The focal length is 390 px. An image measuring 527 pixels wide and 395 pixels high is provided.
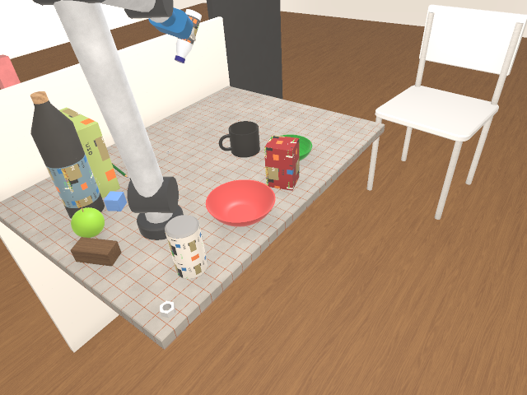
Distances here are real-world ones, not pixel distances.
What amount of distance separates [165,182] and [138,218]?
0.129 m

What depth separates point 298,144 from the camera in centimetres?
99.6

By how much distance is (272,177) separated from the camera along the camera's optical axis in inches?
39.91

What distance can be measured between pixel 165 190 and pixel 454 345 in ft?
3.831

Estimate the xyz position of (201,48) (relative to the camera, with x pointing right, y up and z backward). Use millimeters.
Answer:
(-230, 549, -1443)

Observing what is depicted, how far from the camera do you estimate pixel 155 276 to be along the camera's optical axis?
0.809 meters

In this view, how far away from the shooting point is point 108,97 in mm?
656

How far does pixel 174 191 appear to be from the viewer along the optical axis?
0.883 metres

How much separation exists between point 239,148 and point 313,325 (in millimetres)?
752

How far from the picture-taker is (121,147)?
740mm

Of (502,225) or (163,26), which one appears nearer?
(163,26)

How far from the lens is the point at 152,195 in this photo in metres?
0.838

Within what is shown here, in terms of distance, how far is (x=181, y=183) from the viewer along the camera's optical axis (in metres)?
1.072

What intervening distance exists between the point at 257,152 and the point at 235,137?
3.46 inches

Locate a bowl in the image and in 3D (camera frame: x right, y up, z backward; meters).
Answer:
[240,202], at (-0.057, -0.013, -0.982)

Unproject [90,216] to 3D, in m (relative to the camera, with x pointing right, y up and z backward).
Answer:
(-0.389, -0.044, -0.882)

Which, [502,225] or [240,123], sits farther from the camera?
[502,225]

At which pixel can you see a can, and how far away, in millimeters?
(186, 246), 738 millimeters

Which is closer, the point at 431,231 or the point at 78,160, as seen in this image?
the point at 78,160
